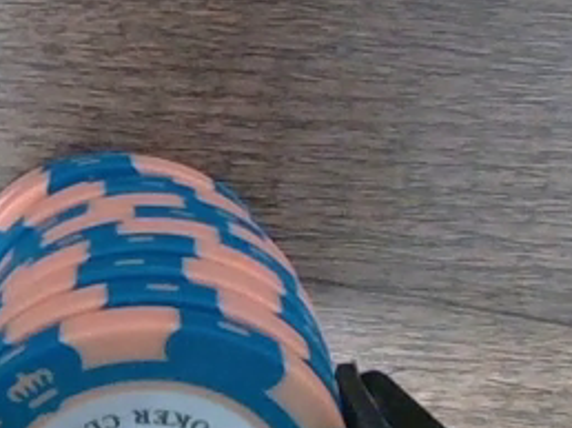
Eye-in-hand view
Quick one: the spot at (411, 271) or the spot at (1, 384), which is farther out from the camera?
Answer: The spot at (411, 271)
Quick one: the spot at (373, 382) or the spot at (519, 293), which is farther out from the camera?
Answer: The spot at (519, 293)
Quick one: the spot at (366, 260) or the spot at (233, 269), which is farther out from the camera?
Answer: The spot at (366, 260)
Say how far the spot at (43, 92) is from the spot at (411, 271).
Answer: 5.5 cm
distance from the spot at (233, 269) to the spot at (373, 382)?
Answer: 1.9 cm
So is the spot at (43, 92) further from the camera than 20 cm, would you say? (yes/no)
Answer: No
